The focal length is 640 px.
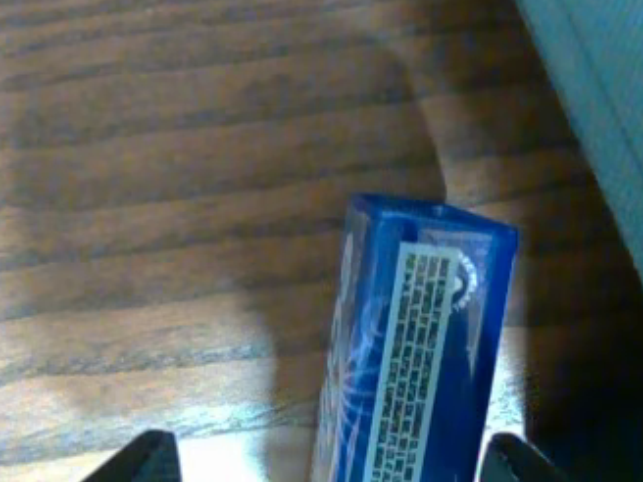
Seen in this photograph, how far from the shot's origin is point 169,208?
0.12m

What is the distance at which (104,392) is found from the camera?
0.13 m

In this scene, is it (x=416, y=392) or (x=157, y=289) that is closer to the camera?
(x=416, y=392)

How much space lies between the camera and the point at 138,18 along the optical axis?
0.12m

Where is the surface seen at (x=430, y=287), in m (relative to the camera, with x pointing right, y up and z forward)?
(0.014, -0.006, 0.079)

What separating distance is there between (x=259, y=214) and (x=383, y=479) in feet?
0.19

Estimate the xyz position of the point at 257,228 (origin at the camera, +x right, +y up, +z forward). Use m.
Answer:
(-0.012, 0.002, 0.123)

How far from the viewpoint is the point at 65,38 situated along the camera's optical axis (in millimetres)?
116

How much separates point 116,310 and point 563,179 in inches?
3.59

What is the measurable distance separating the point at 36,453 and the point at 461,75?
11.2cm

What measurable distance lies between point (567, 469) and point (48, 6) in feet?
0.44

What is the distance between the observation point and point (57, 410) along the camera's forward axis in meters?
0.12

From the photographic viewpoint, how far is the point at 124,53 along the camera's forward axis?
117 mm

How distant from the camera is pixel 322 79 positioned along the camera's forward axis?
0.12m

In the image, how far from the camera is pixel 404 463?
0.08 m

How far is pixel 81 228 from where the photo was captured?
12.1 centimetres

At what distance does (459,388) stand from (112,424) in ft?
0.25

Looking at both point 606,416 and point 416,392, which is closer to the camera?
point 416,392

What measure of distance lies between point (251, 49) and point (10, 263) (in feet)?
0.20

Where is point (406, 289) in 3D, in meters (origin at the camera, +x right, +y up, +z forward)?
(0.011, -0.006, 0.079)

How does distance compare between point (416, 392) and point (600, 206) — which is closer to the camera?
point (416, 392)
